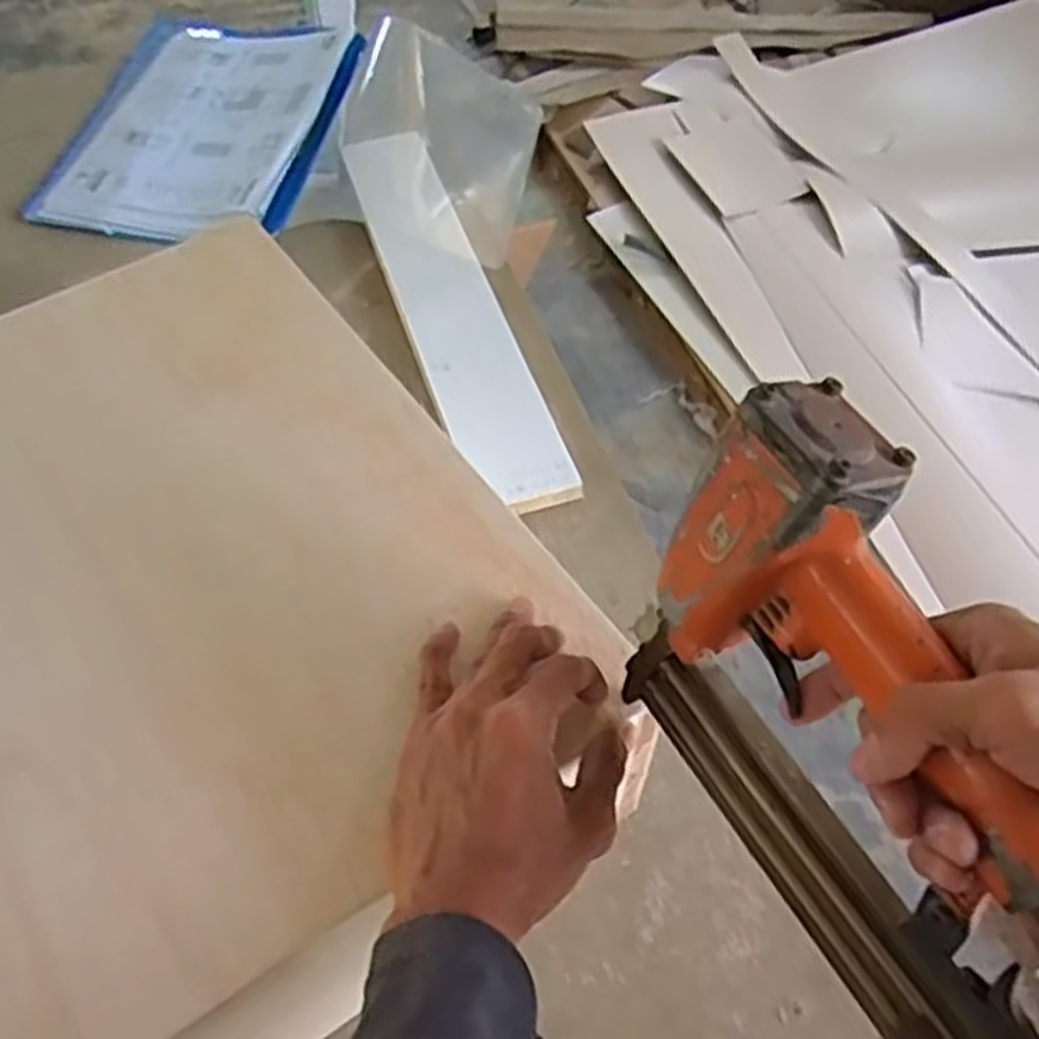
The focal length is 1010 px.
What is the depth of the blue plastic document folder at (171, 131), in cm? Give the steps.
Edge pixels: (23, 218), (359, 38)
True span ≈ 38.0 cm
Apparent span = √((359 - 23)² + (218 - 38)²) = 381 px
Depth = focal length · true span / apparent span = 1010 · 38.0 / 381 = 100.7 cm
